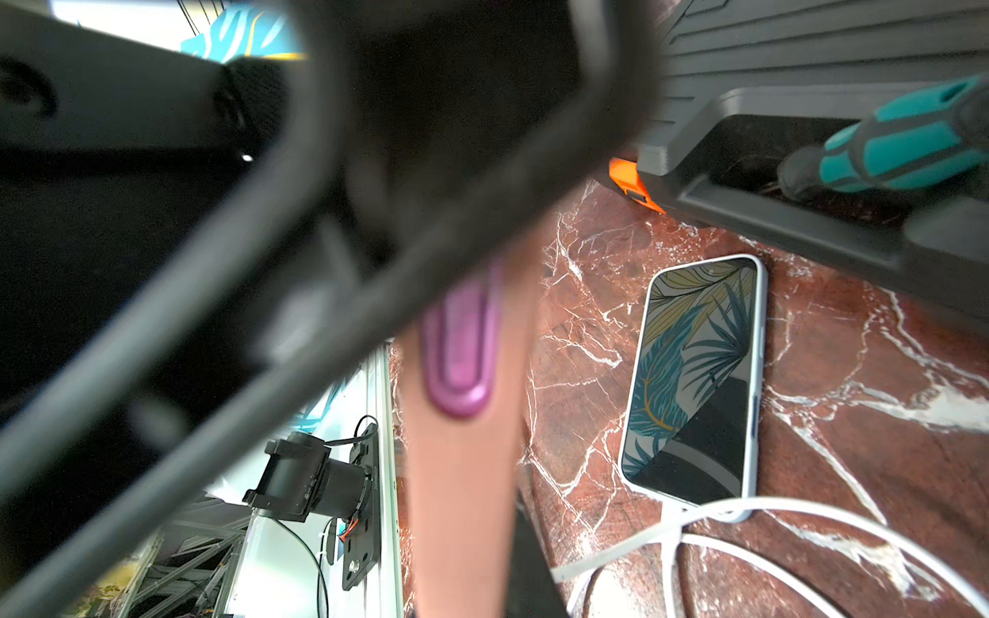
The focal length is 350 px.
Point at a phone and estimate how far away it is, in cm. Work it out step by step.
Pixel: (692, 419)
Opposite edges: (686, 504), (700, 261)
Span in the image = sqrt((700 - 686)**2 + (504 - 261)**2) = 243 px
Real span ~ 14.9 cm
Depth = focal length * real span / span in the image = 350 * 14.9 / 243 = 21.5 cm
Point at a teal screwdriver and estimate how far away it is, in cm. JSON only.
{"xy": [856, 166], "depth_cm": 12.8}
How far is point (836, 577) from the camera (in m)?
0.15
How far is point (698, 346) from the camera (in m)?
0.23
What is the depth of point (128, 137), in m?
0.06
